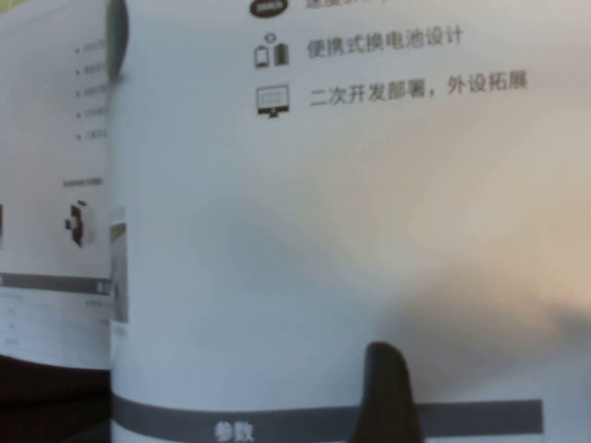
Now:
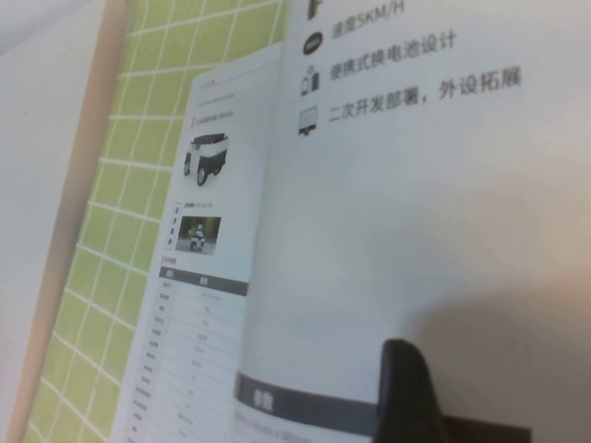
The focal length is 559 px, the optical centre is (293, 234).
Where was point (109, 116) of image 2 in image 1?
out of view
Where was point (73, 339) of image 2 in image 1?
out of view
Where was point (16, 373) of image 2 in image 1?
out of view
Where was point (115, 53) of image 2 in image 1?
out of view
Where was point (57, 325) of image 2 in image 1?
out of view
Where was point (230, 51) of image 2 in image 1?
out of view
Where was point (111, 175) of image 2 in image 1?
out of view
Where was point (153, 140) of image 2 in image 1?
out of view
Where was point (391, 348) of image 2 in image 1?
on the gripper
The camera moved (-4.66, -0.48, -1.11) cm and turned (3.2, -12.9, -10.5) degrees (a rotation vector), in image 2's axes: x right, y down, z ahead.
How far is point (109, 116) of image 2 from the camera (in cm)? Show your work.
Match in image 1: out of view, so can't triangulate
Depth by eye ≈ 46.7 cm
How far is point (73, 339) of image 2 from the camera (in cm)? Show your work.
Match in image 1: out of view, so can't triangulate
Depth by eye ≈ 44.2 cm
